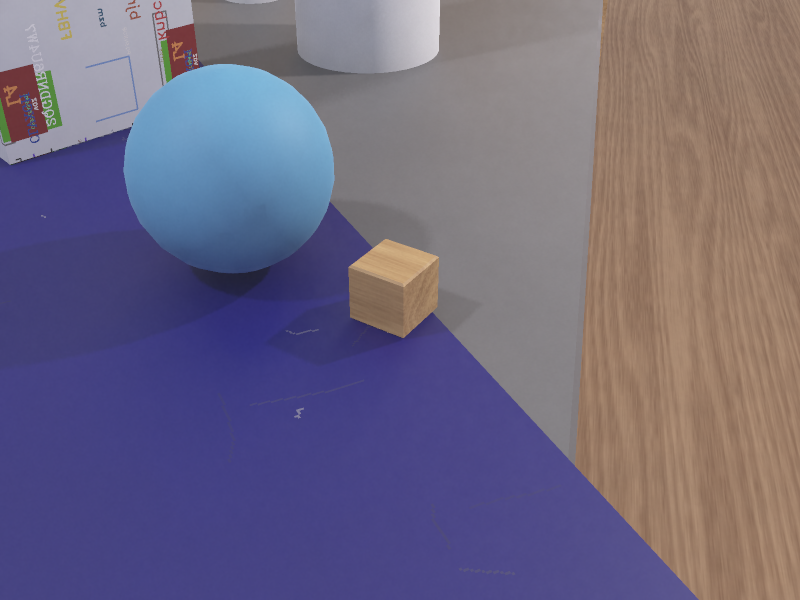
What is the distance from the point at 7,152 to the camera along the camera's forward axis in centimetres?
37.5

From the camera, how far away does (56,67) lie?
1.228 feet

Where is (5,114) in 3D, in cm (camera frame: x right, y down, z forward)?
(-15.6, -7.3, 36.8)

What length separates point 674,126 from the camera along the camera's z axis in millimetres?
2122

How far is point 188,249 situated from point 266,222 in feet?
0.087

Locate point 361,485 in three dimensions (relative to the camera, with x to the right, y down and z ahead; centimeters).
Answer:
(-1.0, 4.6, 23.2)

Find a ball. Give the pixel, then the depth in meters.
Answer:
[229,168], 0.269 meters

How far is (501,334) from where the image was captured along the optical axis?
287 mm

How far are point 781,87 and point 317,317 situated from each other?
231.5 centimetres

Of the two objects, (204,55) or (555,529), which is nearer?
(555,529)

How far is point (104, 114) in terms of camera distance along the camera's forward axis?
0.398 m

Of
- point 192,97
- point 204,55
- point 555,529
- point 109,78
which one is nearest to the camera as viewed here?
point 555,529

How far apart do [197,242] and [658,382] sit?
1.179 meters

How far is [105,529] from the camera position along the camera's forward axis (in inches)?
8.65

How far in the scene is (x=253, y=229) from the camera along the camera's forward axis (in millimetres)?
278

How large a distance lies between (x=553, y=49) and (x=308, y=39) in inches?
5.18

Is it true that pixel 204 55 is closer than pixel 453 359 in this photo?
No

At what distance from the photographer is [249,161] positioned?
270mm
